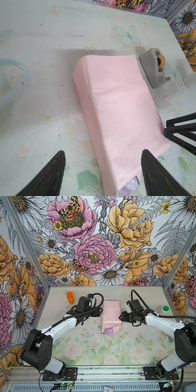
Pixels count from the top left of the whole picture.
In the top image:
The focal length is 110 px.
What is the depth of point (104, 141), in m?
0.169
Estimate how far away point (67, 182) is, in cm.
19.5
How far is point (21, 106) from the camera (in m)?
0.202
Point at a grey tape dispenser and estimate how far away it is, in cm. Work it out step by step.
Location: (153, 68)
Endpoints: (148, 50), (163, 84)
Span in pixels = √((163 - 148)² + (84 - 50)²) = 37 px
Physical span ≈ 11.5 cm
Depth = focal length × physical span / span in pixels = 110 × 11.5 / 37 = 34.2 cm
